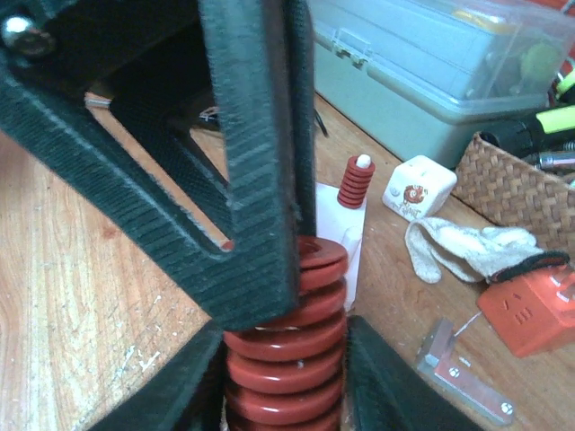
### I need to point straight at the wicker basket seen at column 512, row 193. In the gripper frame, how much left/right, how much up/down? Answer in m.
right by 0.262 m, down by 0.089 m

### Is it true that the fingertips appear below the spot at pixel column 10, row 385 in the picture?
no

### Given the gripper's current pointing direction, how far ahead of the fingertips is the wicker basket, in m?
0.308 m

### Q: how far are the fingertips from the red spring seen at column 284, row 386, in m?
0.025 m

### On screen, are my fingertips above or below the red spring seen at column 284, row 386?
above

